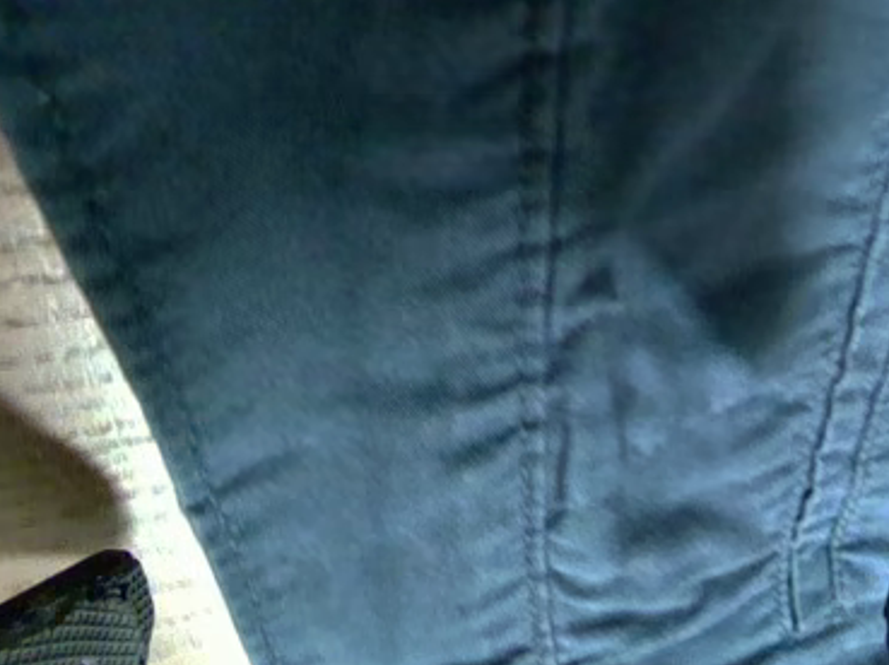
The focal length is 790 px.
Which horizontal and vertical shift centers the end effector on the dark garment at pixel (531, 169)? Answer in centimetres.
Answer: Move the gripper 0.2 cm to the right and 4.9 cm up.
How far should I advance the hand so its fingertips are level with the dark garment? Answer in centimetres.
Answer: It's 1.2 cm.
